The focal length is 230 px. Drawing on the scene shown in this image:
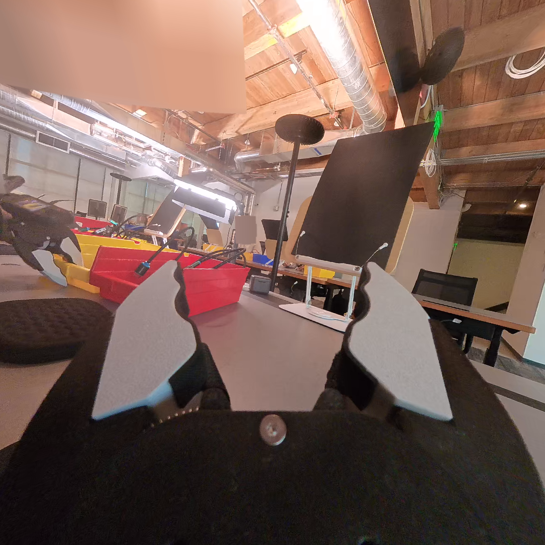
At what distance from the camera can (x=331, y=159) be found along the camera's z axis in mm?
771

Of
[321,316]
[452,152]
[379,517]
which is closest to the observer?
[379,517]

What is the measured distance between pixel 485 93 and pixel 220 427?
15.521 ft

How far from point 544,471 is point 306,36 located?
3.85m

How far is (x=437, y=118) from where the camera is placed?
9.516 feet

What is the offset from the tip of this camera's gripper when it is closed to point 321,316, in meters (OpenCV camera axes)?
(0.139, 0.135, 0.505)

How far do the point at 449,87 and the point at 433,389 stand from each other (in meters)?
4.47

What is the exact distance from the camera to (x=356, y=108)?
8.549 feet

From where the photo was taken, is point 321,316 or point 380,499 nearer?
point 380,499

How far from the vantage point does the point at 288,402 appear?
0.830 ft

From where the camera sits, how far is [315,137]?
6.193 feet

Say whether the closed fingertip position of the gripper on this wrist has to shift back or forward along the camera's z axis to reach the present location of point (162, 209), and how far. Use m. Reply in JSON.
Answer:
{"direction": "forward", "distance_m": 1.271}

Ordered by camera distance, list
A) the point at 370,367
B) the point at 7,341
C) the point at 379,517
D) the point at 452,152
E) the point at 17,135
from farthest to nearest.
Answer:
the point at 17,135
the point at 452,152
the point at 7,341
the point at 370,367
the point at 379,517

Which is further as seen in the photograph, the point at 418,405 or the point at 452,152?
the point at 452,152

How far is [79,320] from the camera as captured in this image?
312 mm

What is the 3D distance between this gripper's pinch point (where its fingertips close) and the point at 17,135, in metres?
7.61

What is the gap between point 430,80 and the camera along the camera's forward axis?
7.498 ft

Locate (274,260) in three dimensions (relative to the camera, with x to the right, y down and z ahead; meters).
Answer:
(0.018, -0.105, 1.945)

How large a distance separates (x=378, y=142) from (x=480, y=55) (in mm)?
2937

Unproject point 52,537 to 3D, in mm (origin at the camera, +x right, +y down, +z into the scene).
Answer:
(-36, 43, 37)

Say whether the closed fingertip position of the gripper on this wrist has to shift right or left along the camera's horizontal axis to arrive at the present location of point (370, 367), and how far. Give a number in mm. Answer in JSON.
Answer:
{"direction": "right", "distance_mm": 29}

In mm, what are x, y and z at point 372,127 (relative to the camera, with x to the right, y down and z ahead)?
(1259, -1820, 2877)

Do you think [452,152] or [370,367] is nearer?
[370,367]

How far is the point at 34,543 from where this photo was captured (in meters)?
0.04

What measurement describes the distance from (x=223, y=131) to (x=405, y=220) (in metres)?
5.17

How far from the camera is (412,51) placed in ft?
6.60

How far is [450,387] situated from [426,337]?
0.059 ft
